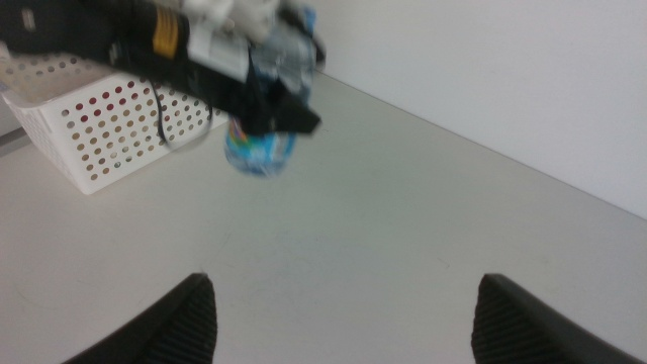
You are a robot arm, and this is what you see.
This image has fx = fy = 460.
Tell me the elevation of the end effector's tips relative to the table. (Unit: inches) 12.1
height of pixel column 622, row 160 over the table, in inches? 2.5
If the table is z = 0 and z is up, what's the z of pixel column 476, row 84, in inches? 3.5
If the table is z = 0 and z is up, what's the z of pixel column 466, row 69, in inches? 4.1
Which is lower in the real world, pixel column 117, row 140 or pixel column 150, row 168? pixel column 150, row 168
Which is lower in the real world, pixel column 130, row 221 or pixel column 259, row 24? pixel column 130, row 221
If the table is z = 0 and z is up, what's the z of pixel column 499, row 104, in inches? 2.8
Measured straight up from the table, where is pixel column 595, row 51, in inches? 6.9
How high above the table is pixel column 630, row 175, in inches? 1.8
